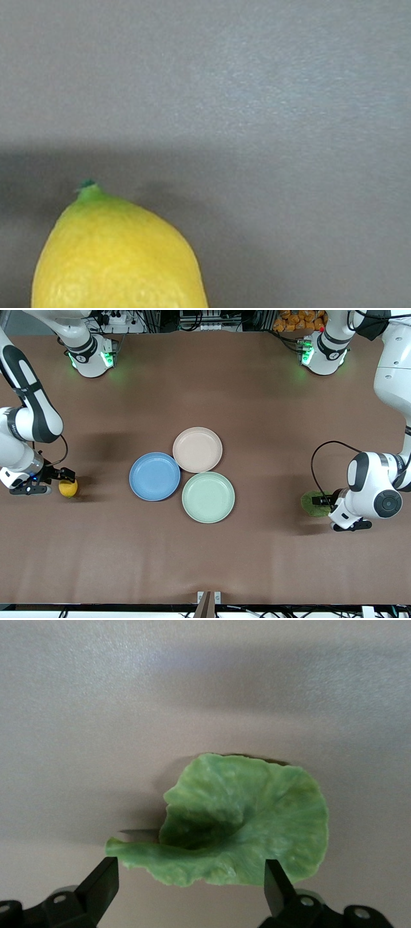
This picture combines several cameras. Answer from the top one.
What's farther from the viewpoint: pixel x=170, y=221 or pixel x=137, y=223?
It's pixel x=170, y=221.

depth from camera for pixel x=334, y=263
The depth is 210 mm.

Give an estimate of the distance between pixel x=334, y=263 and pixel x=137, y=223.
Roughly 87 mm in a straight line.

How far is pixel x=219, y=102 from me, looking through this camera?
205 mm, roughly.

Guess how far pixel x=90, y=258 is from the lens.
It's about 154 mm away.

Looking at this photo, what's the depth of pixel x=237, y=79?
Roughly 205 mm.

how far away is pixel x=218, y=146 from the camera in this shot
Looks like 206 mm.

